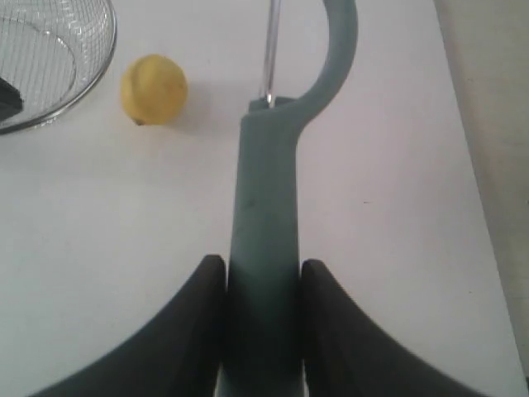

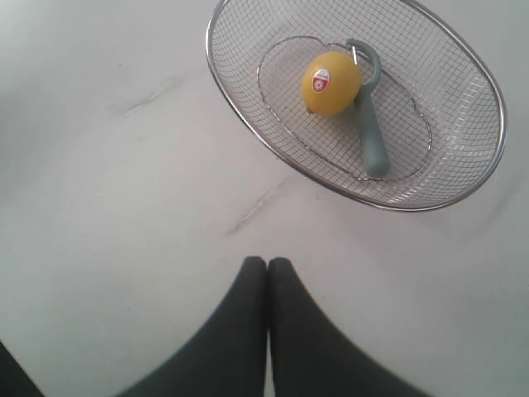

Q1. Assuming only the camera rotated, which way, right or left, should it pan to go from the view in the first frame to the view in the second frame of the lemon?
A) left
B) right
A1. A

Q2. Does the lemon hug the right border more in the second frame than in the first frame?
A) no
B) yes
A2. B

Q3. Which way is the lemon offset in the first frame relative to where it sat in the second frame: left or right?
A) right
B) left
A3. B

